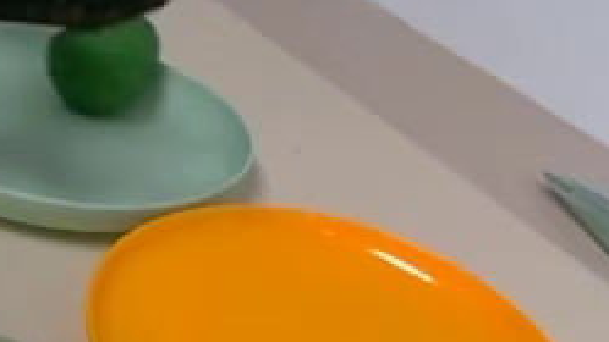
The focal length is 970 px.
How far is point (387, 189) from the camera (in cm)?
55.7
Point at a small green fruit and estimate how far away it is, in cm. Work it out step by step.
Location: (103, 62)
Edge pixels: (51, 79), (160, 62)
Span in pixels = √((160 − 51)² + (79 − 62)²) = 110 px
Physical span ≈ 5.8 cm
Depth = focal length × physical span / span in pixels = 970 × 5.8 / 110 = 51.1 cm
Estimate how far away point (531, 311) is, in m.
0.476
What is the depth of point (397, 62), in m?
0.764
